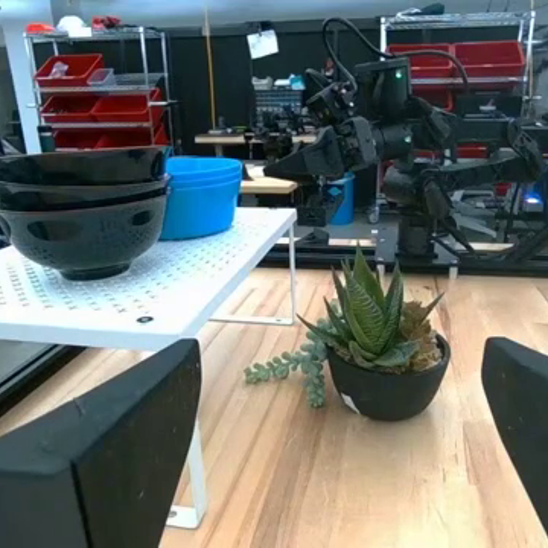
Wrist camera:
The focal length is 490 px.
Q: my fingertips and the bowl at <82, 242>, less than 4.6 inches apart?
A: No
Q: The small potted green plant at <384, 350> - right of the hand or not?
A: Yes
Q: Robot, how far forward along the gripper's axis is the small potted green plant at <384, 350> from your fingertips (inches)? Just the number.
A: 9.5
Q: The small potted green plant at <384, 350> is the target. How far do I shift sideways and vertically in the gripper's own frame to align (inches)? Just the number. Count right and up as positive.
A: [2.0, -4.9]
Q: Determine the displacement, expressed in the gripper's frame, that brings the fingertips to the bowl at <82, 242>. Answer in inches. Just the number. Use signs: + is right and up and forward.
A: [-5.8, -1.1, 7.8]
